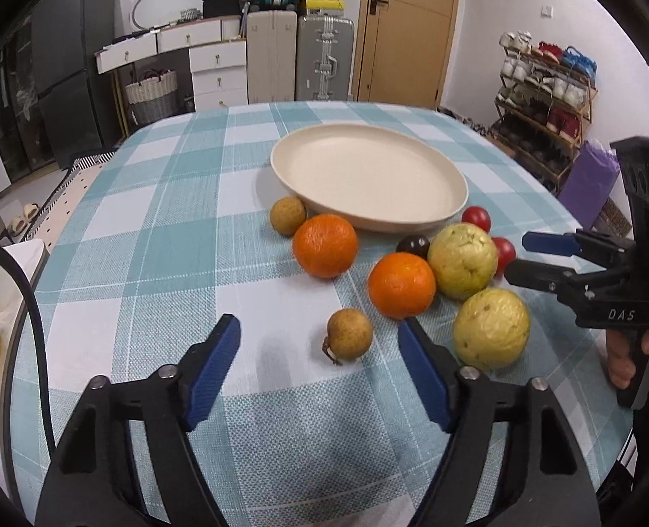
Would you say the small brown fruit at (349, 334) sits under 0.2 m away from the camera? Yep
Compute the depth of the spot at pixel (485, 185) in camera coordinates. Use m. 0.319 m
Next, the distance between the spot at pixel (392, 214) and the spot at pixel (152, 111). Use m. 1.907 m
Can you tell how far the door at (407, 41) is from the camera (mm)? 1649 mm
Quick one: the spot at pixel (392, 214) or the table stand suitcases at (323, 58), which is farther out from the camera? The table stand suitcases at (323, 58)
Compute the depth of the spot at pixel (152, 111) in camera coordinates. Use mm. 1293 mm
